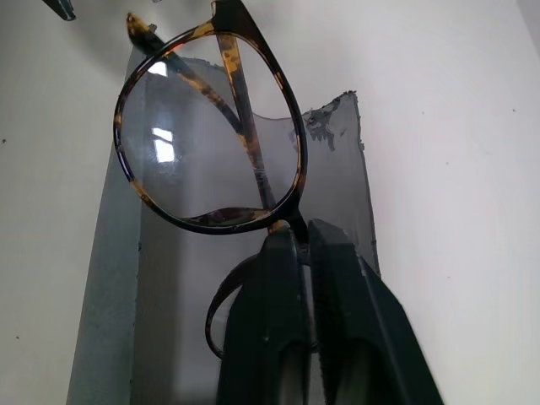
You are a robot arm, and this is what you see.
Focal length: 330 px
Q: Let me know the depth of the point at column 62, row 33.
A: 0.154 m
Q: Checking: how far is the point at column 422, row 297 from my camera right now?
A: 0.188 m
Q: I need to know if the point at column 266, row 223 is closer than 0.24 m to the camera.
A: Yes
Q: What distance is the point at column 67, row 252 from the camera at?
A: 0.126 m
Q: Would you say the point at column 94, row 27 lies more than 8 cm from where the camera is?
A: Yes
